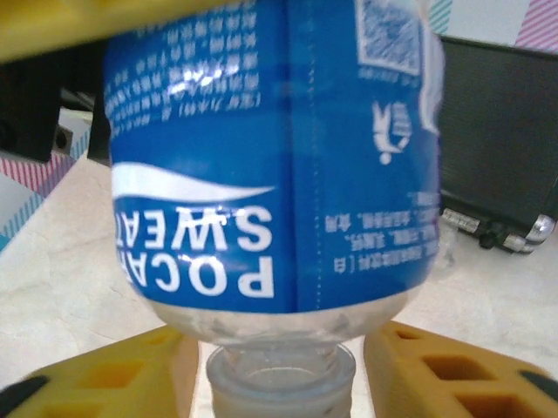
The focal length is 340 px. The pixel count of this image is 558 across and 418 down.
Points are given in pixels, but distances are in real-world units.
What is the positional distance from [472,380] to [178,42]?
0.271 feet

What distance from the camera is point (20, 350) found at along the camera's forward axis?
434 millimetres

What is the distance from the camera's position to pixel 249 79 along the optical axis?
1.96 inches

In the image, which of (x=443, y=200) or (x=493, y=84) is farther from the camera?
(x=493, y=84)

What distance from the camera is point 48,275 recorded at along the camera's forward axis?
48.0 centimetres

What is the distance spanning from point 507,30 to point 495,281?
34.5 centimetres

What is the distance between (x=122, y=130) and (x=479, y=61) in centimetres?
42.0

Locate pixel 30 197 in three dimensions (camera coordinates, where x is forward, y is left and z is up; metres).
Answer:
(0.597, 0.429, 0.023)

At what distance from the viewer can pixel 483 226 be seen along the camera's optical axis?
1.001 feet

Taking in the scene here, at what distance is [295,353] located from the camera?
0.211 feet

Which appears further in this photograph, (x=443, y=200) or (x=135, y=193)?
(x=443, y=200)

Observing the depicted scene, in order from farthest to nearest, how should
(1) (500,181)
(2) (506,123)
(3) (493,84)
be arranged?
(3) (493,84)
(2) (506,123)
(1) (500,181)

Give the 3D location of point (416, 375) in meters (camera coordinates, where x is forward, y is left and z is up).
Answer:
(0.062, -0.026, -0.030)

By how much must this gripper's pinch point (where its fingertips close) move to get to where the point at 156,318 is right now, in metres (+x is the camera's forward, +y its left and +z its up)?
(0.310, 0.141, -0.093)

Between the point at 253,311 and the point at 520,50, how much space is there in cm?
44.1

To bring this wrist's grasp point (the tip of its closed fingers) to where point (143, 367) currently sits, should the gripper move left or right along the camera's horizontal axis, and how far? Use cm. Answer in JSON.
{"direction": "left", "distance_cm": 2.7}

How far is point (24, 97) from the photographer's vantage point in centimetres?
8.5

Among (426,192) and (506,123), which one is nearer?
(426,192)

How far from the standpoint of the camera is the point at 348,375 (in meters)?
0.07

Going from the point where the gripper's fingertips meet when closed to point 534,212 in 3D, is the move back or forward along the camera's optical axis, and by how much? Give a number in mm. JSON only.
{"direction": "forward", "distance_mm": 187}

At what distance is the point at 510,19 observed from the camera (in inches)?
17.17

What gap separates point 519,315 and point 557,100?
20.5 cm

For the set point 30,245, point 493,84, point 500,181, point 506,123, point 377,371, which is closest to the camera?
point 377,371

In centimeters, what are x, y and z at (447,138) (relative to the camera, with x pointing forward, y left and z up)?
(33.5, -17.0, 7.0)

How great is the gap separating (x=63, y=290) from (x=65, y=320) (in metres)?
0.04

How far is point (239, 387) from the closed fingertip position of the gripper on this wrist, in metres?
0.02

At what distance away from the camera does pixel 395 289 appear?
0.06m
